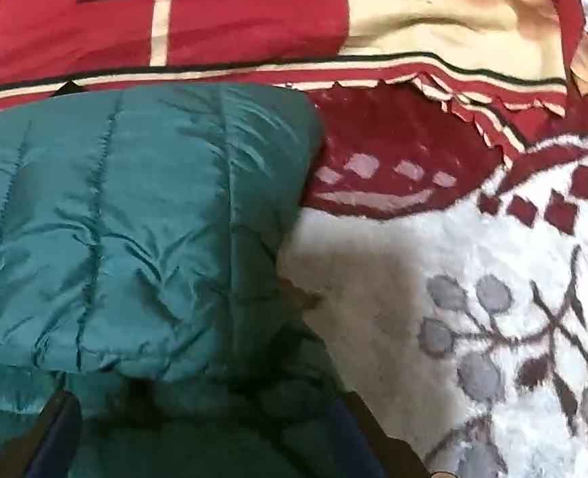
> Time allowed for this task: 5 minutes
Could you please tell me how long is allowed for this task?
The time allowed for this task is 5 minutes.
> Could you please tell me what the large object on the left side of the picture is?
It is a teal quilted puffer garment, which looks like a jacket.
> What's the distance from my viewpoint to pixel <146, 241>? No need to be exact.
The camera sees pixel <146, 241> at a depth of 145 mm.
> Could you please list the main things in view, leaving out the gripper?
Teal puffer jacket, red-and-cream striped cloth, patterned blanket
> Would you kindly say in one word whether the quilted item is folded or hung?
Folded
